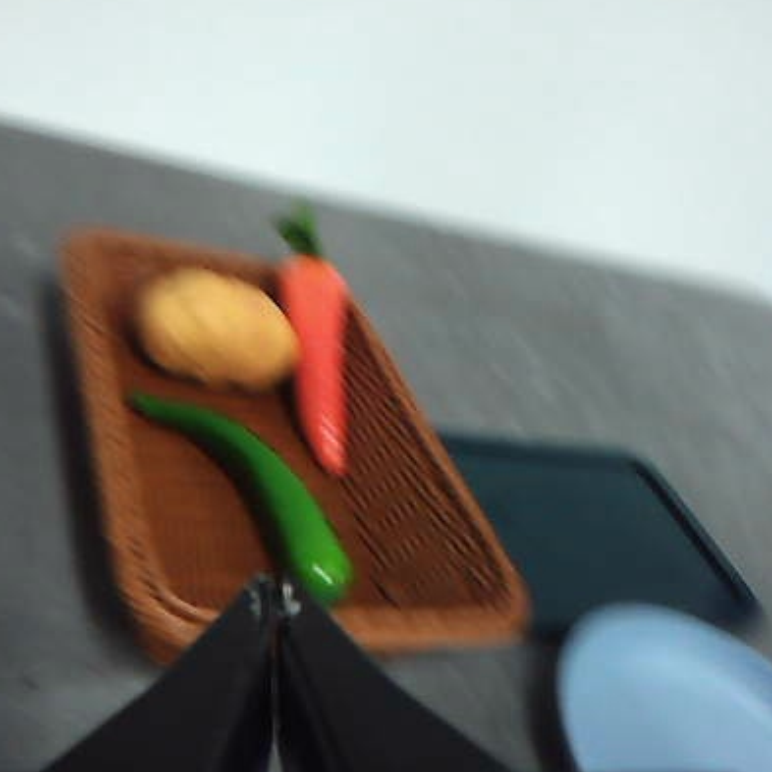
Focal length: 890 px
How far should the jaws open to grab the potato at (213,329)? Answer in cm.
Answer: 6.3 centimeters
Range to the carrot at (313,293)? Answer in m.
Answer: 0.541 meters
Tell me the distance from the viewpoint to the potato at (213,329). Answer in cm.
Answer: 49.7 centimeters
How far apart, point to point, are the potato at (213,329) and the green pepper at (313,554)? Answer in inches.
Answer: 5.9 inches
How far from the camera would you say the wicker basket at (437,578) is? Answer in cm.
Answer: 44.3 centimeters
